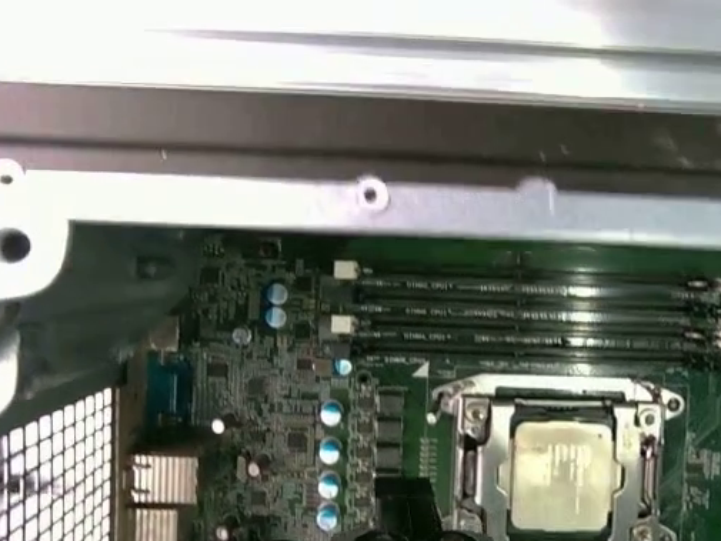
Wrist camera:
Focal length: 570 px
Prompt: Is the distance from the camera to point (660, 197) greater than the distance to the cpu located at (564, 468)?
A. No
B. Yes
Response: A.

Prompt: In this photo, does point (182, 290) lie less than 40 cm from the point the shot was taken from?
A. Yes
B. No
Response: A.

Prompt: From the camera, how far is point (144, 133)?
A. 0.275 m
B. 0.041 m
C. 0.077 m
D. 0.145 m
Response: C.

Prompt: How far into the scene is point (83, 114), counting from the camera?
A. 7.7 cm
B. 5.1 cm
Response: A.

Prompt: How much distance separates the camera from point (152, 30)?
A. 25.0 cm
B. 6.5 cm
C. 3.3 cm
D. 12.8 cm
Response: A.

